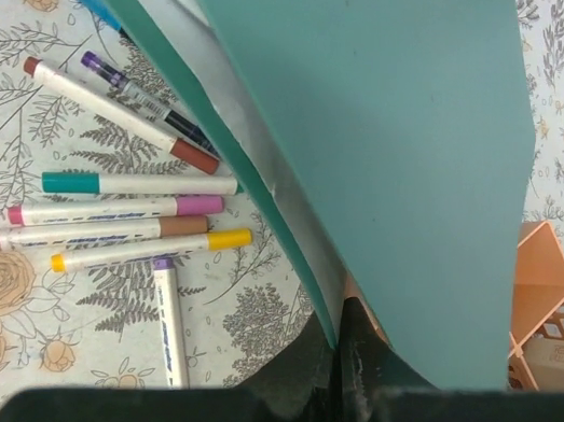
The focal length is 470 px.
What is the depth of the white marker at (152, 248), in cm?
28.3
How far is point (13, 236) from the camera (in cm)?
25.9
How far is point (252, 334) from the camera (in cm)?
33.5
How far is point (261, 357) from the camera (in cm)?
33.7
